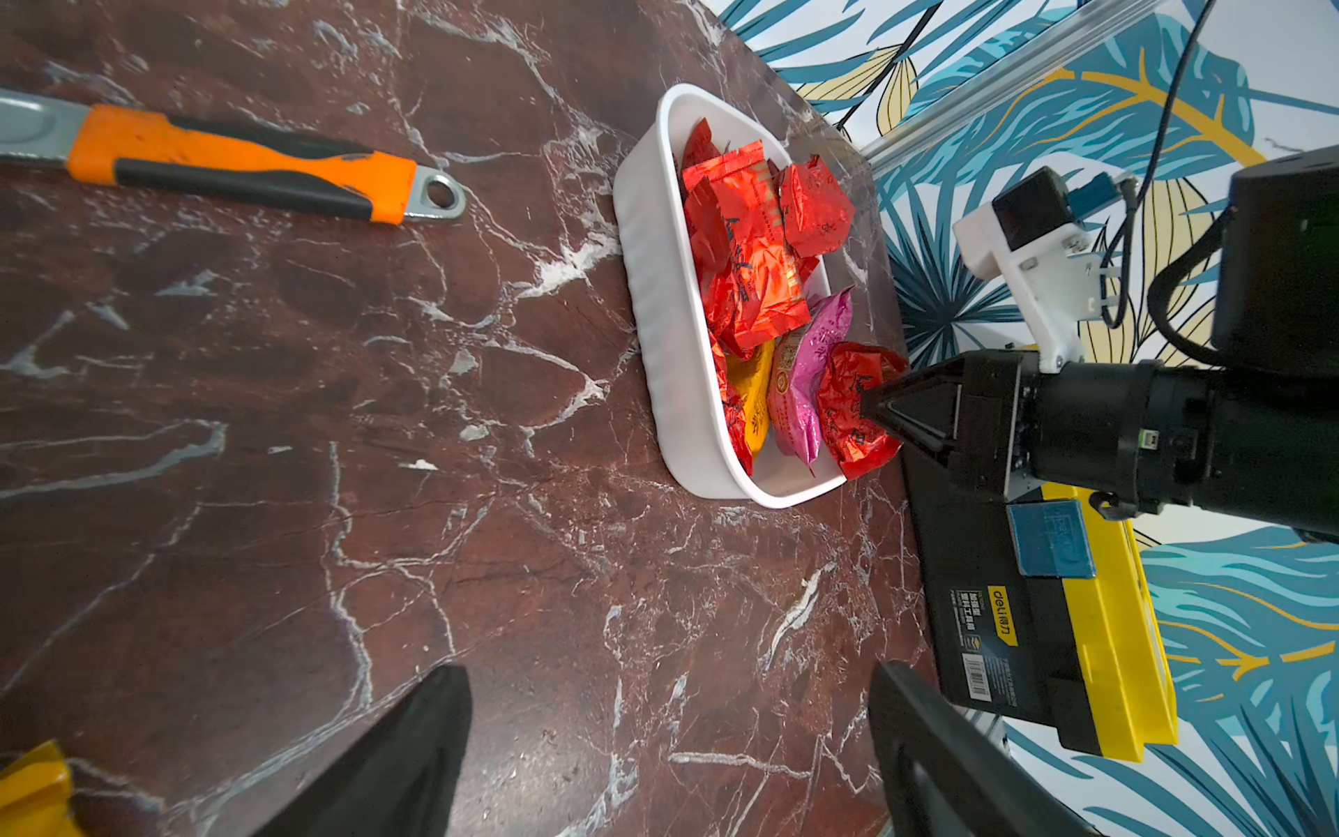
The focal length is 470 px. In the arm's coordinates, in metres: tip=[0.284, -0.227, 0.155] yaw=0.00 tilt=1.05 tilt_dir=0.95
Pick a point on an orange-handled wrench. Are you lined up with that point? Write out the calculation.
Orange-handled wrench: at (118, 146)
Where the gripper would land if it went straight down: (422, 631)
Offset right in the image ≈ -0.116 m
Offset up in the image ≈ 0.140 m
Image right, in the arm's axes = (cos(yaw), sin(yaw)) = (cos(0.00), sin(0.00)) = (1.000, 0.000)
Image up, in the arm's axes = (-sin(yaw), cos(yaw)) = (0.000, 1.000)
Move = offset right × image right + offset up × image up = -0.116 × (1.000, 0.000) + 0.140 × (0.000, 1.000) = (-0.116, 0.140) m
Goal = tip + move = (0.284, -0.227) + (-0.116, 0.140) = (0.168, -0.087) m
Length of the move = √((-0.116)² + 0.140²) = 0.182 m
Lined up (within 0.02 m)? 0.182 ≥ 0.02, so no
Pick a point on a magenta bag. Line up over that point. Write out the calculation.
Magenta bag: at (806, 347)
Where the gripper would land if it went straight down: (422, 631)
Offset right in the image ≈ 0.192 m
Offset up in the image ≈ 0.157 m
Image right, in the arm's axes = (cos(yaw), sin(yaw)) = (cos(0.00), sin(0.00)) = (1.000, 0.000)
Image up, in the arm's axes = (-sin(yaw), cos(yaw)) = (0.000, 1.000)
Move = offset right × image right + offset up × image up = 0.192 × (1.000, 0.000) + 0.157 × (0.000, 1.000) = (0.192, 0.157) m
Goal = tip + move = (0.284, -0.227) + (0.192, 0.157) = (0.476, -0.070) m
Length of the move = √(0.192² + 0.157²) = 0.248 m
Lined up to begin with (within 0.02 m)? 0.248 ≥ 0.02, so no
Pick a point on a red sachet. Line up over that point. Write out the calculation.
Red sachet: at (862, 367)
Where the gripper would land if it went straight down: (422, 631)
Offset right in the image ≈ 0.211 m
Offset up in the image ≈ 0.140 m
Image right, in the arm's axes = (cos(yaw), sin(yaw)) = (cos(0.00), sin(0.00)) = (1.000, 0.000)
Image up, in the arm's axes = (-sin(yaw), cos(yaw)) = (0.000, 1.000)
Move = offset right × image right + offset up × image up = 0.211 × (1.000, 0.000) + 0.140 × (0.000, 1.000) = (0.211, 0.140) m
Goal = tip + move = (0.284, -0.227) + (0.211, 0.140) = (0.495, -0.087) m
Length of the move = √(0.211² + 0.140²) = 0.253 m
Lined up to begin with (within 0.02 m)? 0.253 ≥ 0.02, so no
